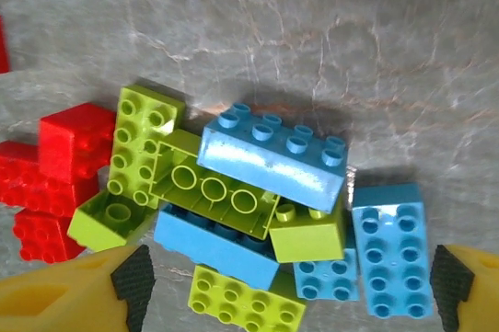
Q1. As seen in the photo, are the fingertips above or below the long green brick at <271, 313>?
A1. above

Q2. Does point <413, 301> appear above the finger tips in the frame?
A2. no

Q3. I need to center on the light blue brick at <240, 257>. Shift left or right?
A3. left

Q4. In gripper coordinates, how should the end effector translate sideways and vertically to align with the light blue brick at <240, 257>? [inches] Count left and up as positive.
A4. (0.9, -2.4)

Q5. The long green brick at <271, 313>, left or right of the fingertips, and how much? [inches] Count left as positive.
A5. 0.4

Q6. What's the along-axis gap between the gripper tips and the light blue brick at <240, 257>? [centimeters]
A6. 5.9

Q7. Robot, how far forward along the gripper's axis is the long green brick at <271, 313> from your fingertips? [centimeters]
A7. 6.2

